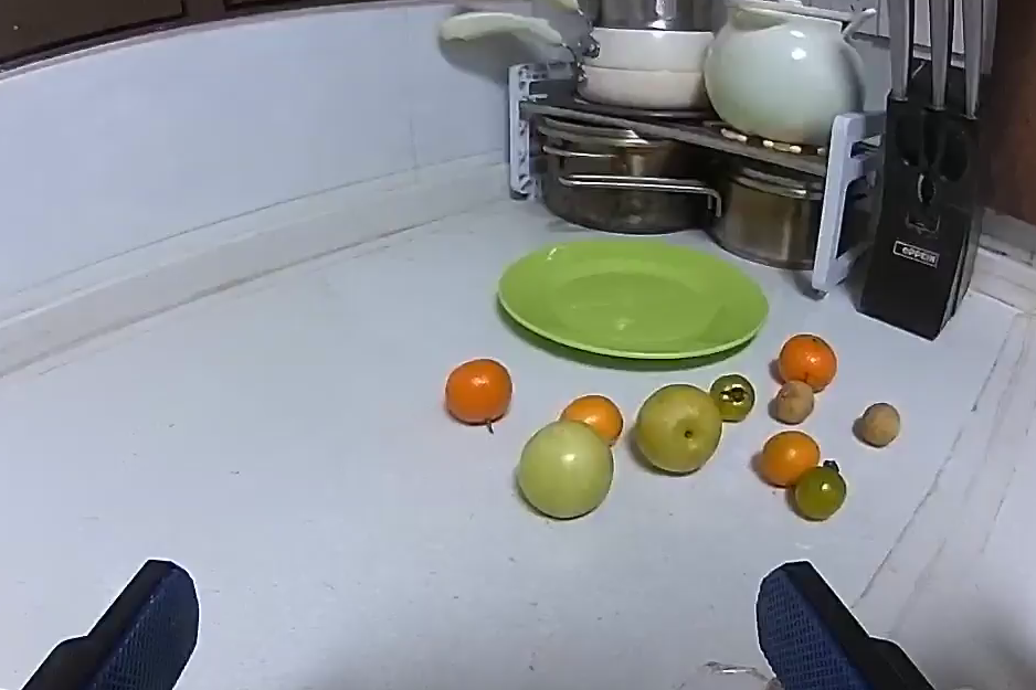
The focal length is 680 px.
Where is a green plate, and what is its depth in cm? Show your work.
Pixel: (629, 298)
Endpoints: (498, 292), (767, 305)
Size in the image = √((767 − 498)² + (305 − 292)²) = 269 px
Real size ≈ 22.1 cm
Distance from the camera = focal length × real size / size in the image = 680 × 22.1 / 269 = 55.9 cm
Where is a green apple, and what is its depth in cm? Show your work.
Pixel: (678, 427)
Endpoints: (664, 470), (692, 386)
Size in the image = √((692 − 664)² + (470 − 386)²) = 89 px
Real size ≈ 4.9 cm
Distance from the camera = focal length × real size / size in the image = 680 × 4.9 / 89 = 37.4 cm
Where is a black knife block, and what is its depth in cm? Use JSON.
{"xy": [929, 179], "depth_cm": 44.8}
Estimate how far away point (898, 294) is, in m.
0.508
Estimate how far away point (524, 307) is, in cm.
52.8
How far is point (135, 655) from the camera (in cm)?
8.1
